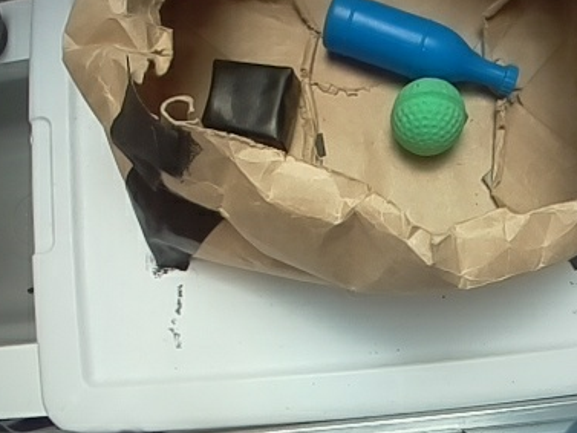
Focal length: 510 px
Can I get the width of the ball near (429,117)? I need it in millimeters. 40 mm.
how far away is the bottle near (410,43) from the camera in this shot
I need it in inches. 10.7 in.
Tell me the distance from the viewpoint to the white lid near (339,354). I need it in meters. 0.286 m.
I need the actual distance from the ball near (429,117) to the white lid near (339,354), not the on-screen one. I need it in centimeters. 13.7 cm.
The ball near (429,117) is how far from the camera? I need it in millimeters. 261 mm.
